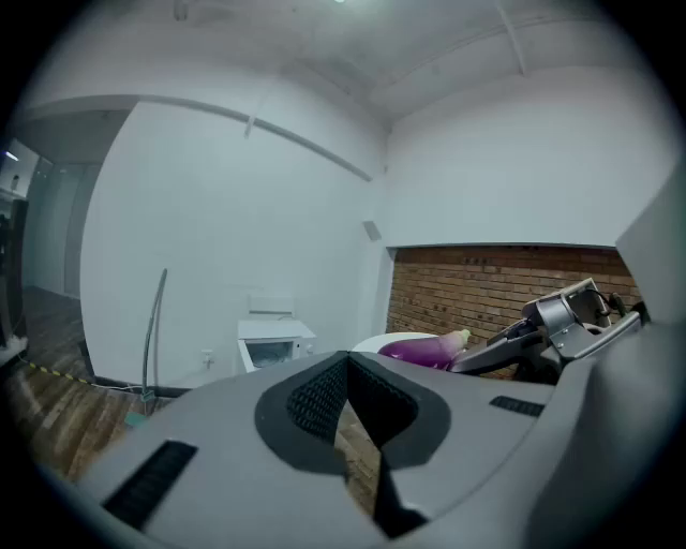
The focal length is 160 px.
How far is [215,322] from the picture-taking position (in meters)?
0.871

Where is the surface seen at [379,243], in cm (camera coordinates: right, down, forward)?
(34.6, -28.6, 157.6)

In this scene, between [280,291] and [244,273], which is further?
[280,291]

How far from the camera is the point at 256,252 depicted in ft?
3.320

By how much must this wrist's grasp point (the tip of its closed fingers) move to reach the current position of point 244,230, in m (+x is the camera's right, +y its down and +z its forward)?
(-0.667, -0.335, 0.841)

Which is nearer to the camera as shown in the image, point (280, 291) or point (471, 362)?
point (471, 362)

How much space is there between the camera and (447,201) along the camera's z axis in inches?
43.59

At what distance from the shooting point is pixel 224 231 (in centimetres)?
87.3

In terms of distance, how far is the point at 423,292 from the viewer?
1360mm

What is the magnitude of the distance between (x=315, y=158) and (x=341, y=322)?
1.482 metres

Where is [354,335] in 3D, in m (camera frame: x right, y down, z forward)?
(0.094, 0.645, 1.606)

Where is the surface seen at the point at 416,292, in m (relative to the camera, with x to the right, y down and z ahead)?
(0.658, 0.181, 1.420)

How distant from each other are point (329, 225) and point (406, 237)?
0.692m

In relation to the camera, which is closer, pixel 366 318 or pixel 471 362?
pixel 471 362

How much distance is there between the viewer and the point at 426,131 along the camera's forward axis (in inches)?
48.74

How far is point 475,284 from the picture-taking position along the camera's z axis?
102.7 cm

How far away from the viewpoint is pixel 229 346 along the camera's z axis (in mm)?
924

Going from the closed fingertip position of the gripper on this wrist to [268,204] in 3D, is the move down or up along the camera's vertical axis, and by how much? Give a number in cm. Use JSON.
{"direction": "up", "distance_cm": 53.3}

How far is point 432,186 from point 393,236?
573mm

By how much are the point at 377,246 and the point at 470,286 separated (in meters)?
0.901

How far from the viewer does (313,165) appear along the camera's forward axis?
3.898 ft

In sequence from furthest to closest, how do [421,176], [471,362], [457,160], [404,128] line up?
[404,128], [421,176], [457,160], [471,362]

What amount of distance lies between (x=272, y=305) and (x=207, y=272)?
48.3 centimetres

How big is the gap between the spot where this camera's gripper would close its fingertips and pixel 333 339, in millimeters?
1463

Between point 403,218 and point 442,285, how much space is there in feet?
2.291

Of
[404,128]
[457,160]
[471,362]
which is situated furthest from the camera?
[404,128]

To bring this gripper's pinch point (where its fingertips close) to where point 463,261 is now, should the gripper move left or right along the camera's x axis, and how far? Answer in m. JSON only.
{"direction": "right", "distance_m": 0.927}
